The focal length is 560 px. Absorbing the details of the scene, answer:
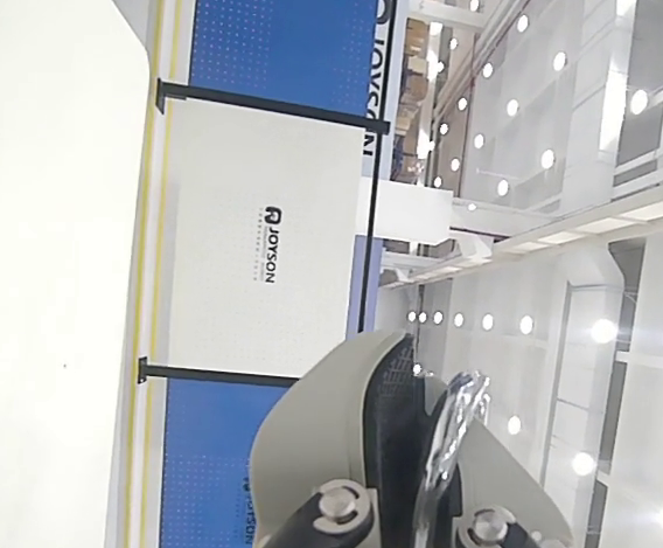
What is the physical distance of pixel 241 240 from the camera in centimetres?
327.6

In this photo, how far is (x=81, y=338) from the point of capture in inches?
21.60

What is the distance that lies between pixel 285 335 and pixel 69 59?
2.83 metres

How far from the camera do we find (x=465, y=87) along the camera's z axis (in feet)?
27.10

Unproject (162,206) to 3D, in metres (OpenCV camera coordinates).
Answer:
(-0.895, -0.347, 3.302)

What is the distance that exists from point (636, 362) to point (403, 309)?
3.34m

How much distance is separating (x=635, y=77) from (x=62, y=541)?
274.39 inches

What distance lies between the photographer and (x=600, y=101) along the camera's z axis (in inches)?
244.93

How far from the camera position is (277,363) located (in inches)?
127.92

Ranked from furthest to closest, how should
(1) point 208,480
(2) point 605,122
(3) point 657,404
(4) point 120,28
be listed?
(2) point 605,122, (3) point 657,404, (1) point 208,480, (4) point 120,28

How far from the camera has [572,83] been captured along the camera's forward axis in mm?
6788

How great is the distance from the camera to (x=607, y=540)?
18.438 feet

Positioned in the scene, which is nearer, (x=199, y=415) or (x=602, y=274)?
(x=199, y=415)

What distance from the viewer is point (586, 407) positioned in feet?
20.40

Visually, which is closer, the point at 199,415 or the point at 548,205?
the point at 199,415

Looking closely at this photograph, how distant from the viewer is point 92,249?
0.56 metres

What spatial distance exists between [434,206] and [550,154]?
5.332 ft

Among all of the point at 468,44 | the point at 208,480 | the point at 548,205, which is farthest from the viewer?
the point at 468,44

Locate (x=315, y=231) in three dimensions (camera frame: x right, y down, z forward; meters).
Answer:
(-0.080, -0.225, 3.265)

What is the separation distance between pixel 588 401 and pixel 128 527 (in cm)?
524.2

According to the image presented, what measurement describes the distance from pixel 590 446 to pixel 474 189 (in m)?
3.97

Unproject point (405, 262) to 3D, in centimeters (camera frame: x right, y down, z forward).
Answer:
(98.7, -16.0, 757.8)

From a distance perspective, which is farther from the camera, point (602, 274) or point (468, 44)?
point (468, 44)
